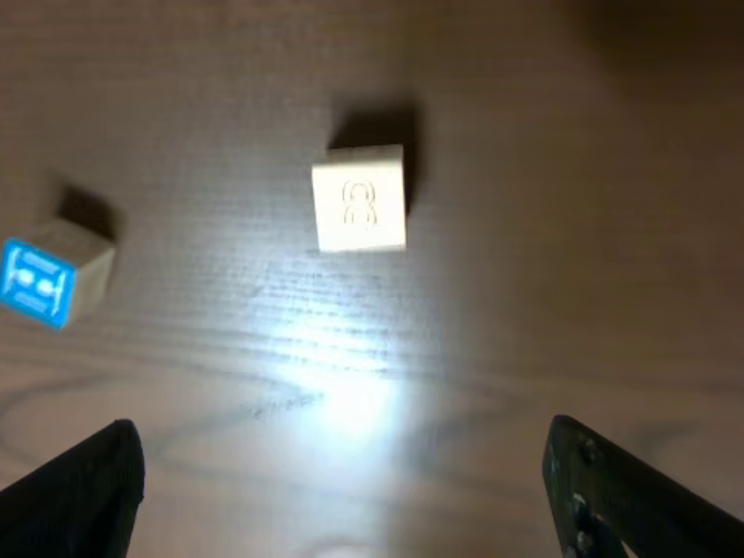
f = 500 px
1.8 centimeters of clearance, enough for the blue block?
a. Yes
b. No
b. No

